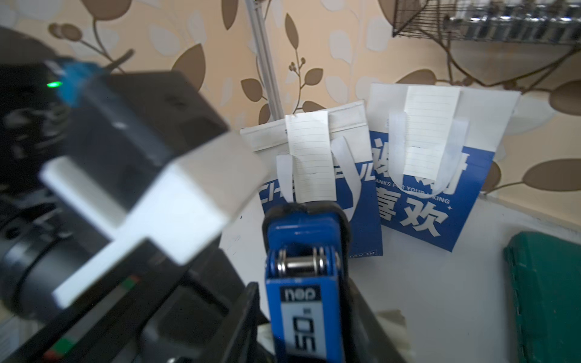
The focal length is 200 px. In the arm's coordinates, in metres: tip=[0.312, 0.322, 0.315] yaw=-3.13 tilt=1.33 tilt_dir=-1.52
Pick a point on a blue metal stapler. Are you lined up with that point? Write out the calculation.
Blue metal stapler: at (303, 298)
Going straight down, the gripper lands at: (296, 293)
Offset right in the picture: about 0.006 m
Offset up in the picture: about -0.011 m
Picture right, in the arm's axes = (cos(yaw), sin(yaw)) = (cos(-3.13), sin(-3.13)) = (-1.000, -0.012)
Picture up, in the arm's axes = (-sin(yaw), cos(yaw)) = (0.012, -1.000)
Move = offset right * picture right + offset up * picture up = 0.006 * (-1.000, -0.012) + (-0.011) * (0.012, -1.000) = (-0.006, 0.011) m
Target = tip + move = (0.312, 0.322) + (-0.006, 0.011) = (0.306, 0.333) m
Distance to move = sqrt((-0.006)^2 + 0.011^2) = 0.013 m
Lined up (within 0.02 m)? 0.013 < 0.02, so yes
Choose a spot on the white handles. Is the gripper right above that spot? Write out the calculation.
White handles: at (396, 141)
Going straight down, the gripper lands at: (296, 293)
Offset right in the picture: about 0.156 m
Offset up in the picture: about 0.271 m
Picture right, in the arm's axes = (cos(yaw), sin(yaw)) = (cos(-3.13), sin(-3.13)) = (-1.000, -0.012)
Picture up, in the arm's axes = (-sin(yaw), cos(yaw)) = (0.012, -1.000)
Move = offset right * picture right + offset up * picture up = 0.156 * (-1.000, -0.012) + 0.271 * (0.012, -1.000) = (-0.153, -0.273) m
Target = tip + move = (0.312, 0.322) + (-0.153, -0.273) = (0.159, 0.049) m
Distance to move = sqrt((-0.153)^2 + (-0.273)^2) = 0.313 m
Lined up (within 0.02 m)? 0.313 >= 0.02, so no
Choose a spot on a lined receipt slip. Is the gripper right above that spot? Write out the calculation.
Lined receipt slip: at (429, 132)
Going straight down, the gripper lands at: (296, 293)
Offset right in the picture: about 0.204 m
Offset up in the picture: about 0.265 m
Picture right, in the arm's axes = (cos(yaw), sin(yaw)) = (cos(-3.13), sin(-3.13)) = (-1.000, -0.012)
Picture up, in the arm's axes = (-sin(yaw), cos(yaw)) = (0.012, -1.000)
Move = offset right * picture right + offset up * picture up = 0.204 * (-1.000, -0.012) + 0.265 * (0.012, -1.000) = (-0.201, -0.267) m
Target = tip + move = (0.312, 0.322) + (-0.201, -0.267) = (0.111, 0.055) m
Distance to move = sqrt((-0.201)^2 + (-0.267)^2) = 0.334 m
Lined up (within 0.02 m)? 0.334 >= 0.02, so no
